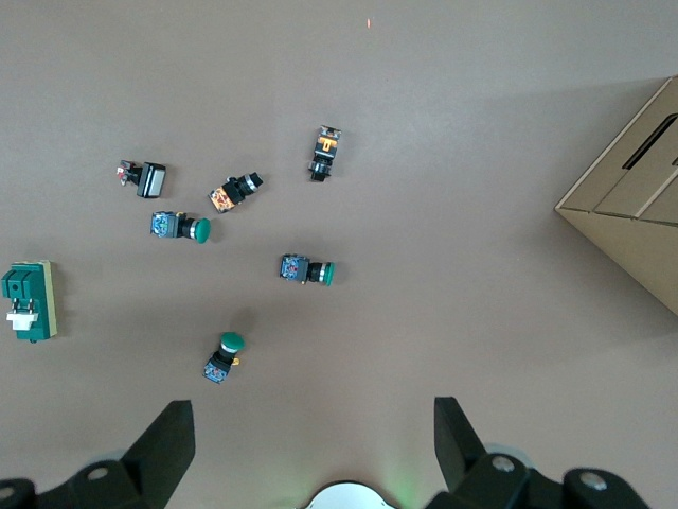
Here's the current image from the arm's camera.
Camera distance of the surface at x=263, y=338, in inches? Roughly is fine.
26 in
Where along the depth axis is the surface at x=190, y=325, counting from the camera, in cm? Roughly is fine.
66 cm
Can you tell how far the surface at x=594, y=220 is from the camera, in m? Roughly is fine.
0.54 m
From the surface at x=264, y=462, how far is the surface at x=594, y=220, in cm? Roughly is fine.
64 cm
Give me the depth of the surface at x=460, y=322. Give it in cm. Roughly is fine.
66 cm
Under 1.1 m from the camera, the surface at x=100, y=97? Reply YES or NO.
YES
